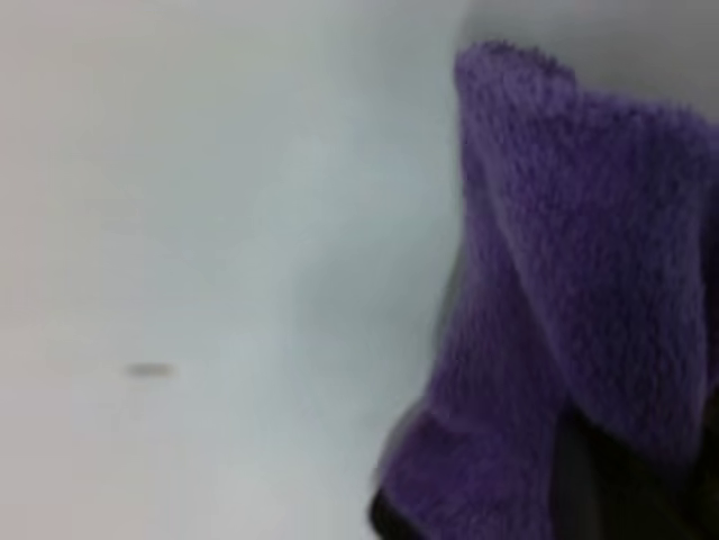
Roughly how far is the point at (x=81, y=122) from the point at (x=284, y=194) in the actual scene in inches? Around 1.8 in.
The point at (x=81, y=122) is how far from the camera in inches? The camera is 5.9 in from the point at (x=81, y=122).
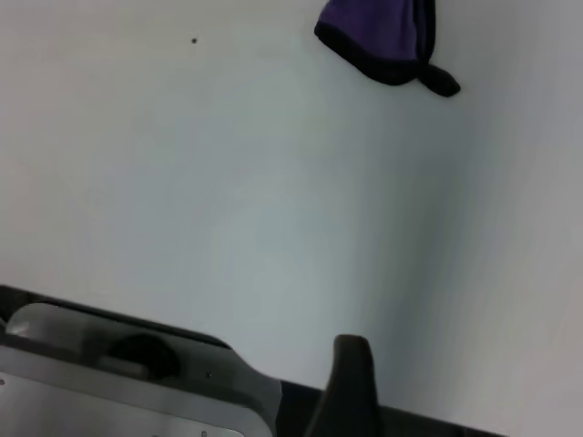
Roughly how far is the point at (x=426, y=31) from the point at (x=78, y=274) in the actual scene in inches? Around 13.5 in.
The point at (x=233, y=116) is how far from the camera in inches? The camera is 17.4 in from the point at (x=233, y=116).
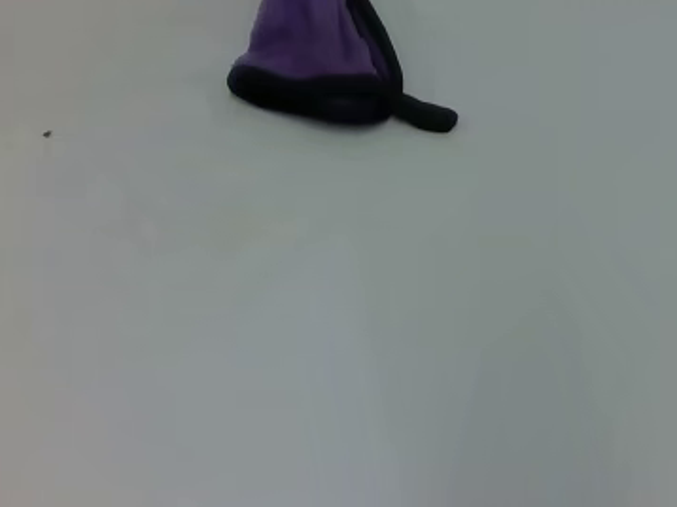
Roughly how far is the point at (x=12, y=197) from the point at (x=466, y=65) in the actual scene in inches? Around 9.5 in.
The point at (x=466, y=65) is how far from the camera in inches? The camera is 24.1 in from the point at (x=466, y=65).
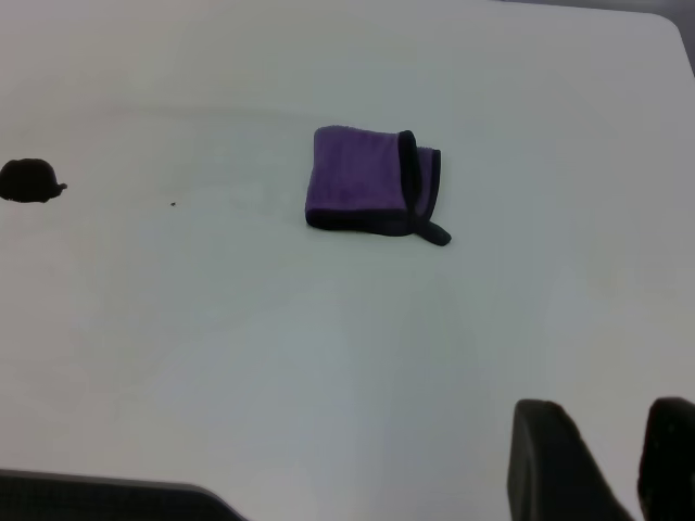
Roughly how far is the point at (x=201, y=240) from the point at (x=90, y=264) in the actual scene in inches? Around 3.6 in.
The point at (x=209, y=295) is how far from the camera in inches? The camera is 21.4 in from the point at (x=209, y=295).
